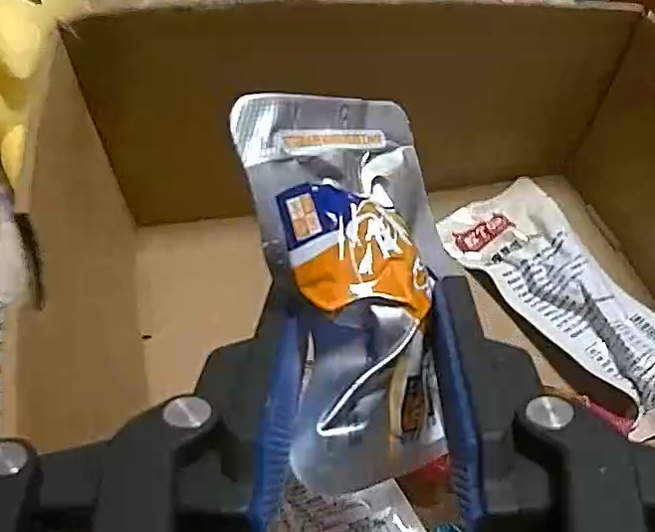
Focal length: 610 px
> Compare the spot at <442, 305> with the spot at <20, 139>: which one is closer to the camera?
The spot at <442, 305>
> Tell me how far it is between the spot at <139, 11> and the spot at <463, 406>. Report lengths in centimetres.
20.7 centimeters
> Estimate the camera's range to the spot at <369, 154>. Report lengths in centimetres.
12.8 centimeters
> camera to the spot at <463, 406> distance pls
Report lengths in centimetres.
8.9 centimeters
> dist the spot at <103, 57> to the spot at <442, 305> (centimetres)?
19.2 centimeters
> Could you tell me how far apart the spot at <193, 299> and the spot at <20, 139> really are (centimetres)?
49.2 centimeters
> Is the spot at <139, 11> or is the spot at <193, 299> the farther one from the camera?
The spot at <193, 299>
